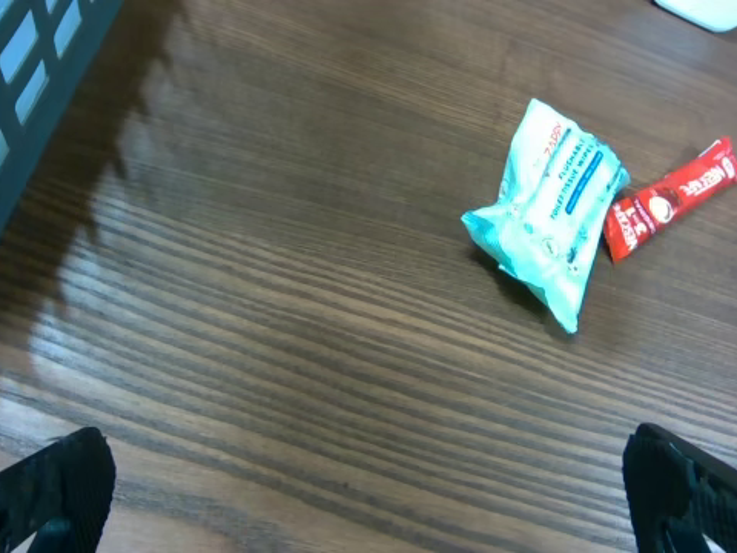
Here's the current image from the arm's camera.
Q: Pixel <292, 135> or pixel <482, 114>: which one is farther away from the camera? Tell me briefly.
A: Farther: pixel <482, 114>
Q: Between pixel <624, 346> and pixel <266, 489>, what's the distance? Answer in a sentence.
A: That's roughly 8.2 inches.
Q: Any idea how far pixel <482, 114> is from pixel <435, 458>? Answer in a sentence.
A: I'd say 8.6 inches.
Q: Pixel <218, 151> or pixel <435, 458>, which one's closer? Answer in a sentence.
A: Pretty sure it's pixel <435, 458>.
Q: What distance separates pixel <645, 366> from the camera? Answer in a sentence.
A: The depth is 11.0 inches.
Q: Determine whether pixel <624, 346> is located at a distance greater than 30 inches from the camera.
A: No
